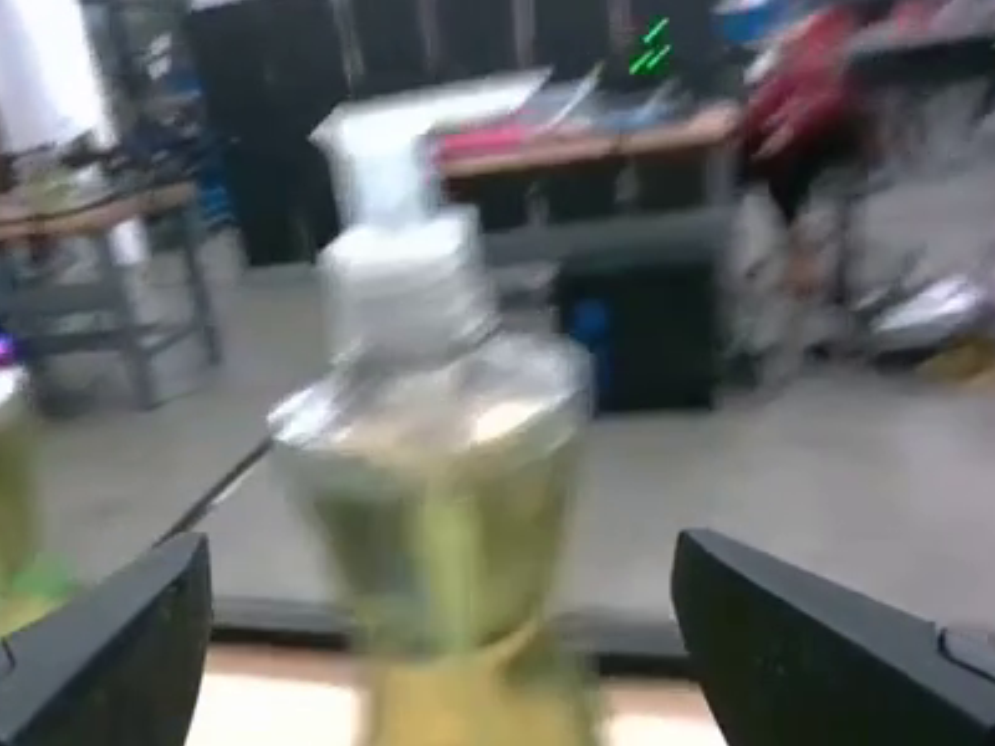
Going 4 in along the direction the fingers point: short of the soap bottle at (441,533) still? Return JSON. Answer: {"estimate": false}
